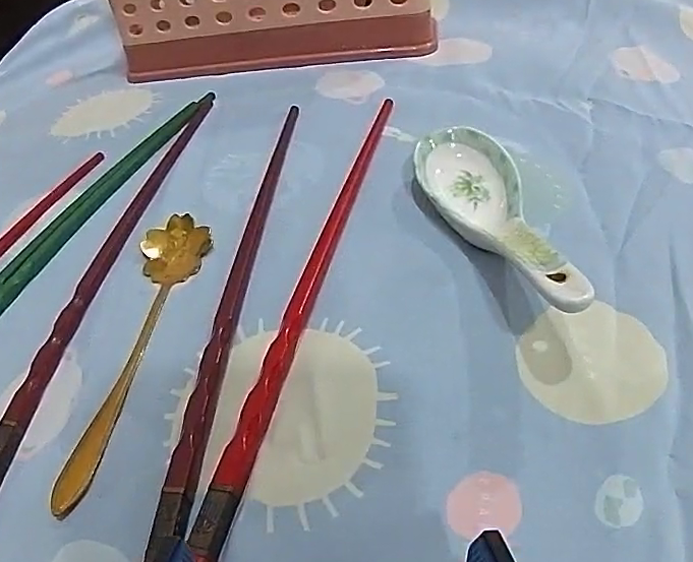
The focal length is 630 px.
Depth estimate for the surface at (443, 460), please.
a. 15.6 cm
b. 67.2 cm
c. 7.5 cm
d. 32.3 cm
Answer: a
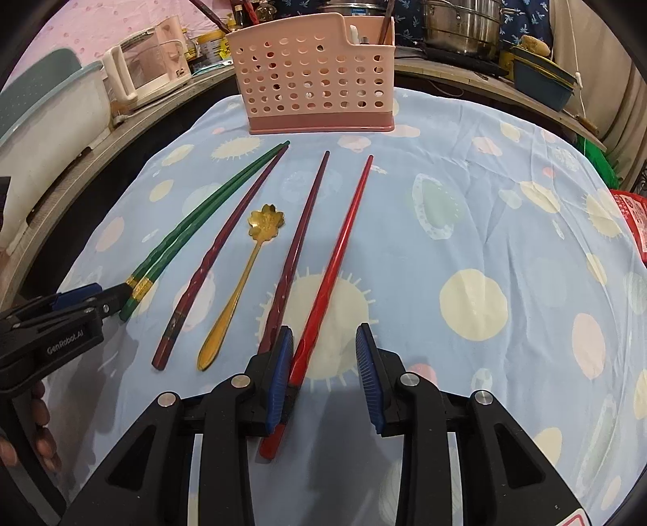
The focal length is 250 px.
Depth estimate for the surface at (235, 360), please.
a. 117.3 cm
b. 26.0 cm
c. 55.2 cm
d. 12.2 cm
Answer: d
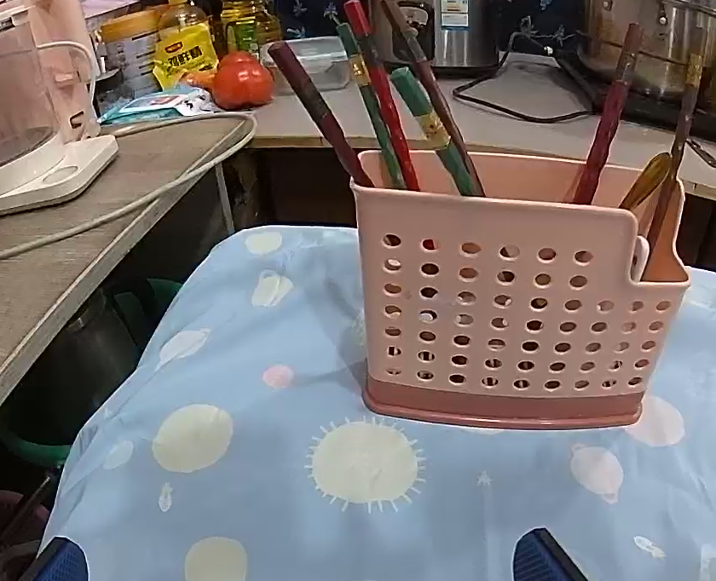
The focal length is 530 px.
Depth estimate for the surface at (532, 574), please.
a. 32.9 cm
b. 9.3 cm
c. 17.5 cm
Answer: b
